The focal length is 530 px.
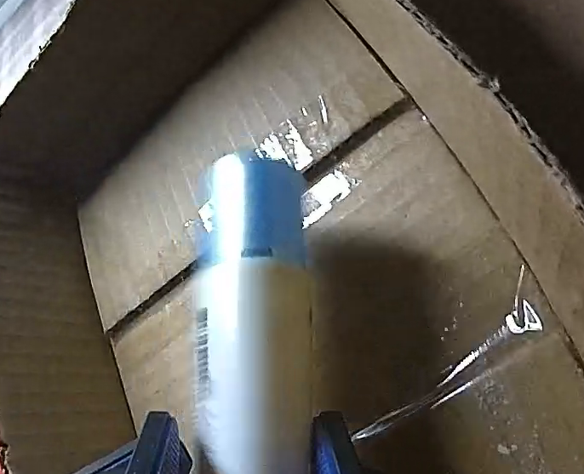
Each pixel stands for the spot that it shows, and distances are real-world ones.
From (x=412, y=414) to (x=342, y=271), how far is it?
0.158ft

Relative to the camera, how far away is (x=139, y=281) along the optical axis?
0.678 feet

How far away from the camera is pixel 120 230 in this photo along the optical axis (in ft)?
0.723

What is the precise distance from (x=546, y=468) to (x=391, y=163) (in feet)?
0.319

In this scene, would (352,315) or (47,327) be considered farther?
(47,327)

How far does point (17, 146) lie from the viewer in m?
0.208

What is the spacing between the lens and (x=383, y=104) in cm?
16.2

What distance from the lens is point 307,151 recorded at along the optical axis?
6.85 inches

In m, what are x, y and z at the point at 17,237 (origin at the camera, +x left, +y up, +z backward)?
(0.119, 0.002, -0.207)

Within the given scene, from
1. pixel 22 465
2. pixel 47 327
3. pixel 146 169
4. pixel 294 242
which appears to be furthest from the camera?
pixel 146 169

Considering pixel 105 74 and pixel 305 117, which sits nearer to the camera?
pixel 305 117

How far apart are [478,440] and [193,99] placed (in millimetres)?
167

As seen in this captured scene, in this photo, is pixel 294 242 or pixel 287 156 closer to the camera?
pixel 294 242

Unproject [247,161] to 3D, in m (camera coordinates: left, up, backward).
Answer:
(0.010, 0.018, -0.125)

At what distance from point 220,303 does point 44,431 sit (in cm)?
10.4

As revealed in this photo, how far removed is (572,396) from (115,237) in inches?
7.38

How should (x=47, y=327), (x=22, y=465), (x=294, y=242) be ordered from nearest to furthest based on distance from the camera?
(x=294, y=242), (x=22, y=465), (x=47, y=327)

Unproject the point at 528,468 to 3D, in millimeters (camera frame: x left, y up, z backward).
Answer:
(-61, -56, -114)

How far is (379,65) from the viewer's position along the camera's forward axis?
166 millimetres

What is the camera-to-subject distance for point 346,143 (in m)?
0.168

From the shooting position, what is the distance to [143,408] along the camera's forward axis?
0.193 m

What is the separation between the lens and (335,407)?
14.9 centimetres

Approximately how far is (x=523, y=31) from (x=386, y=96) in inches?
1.99
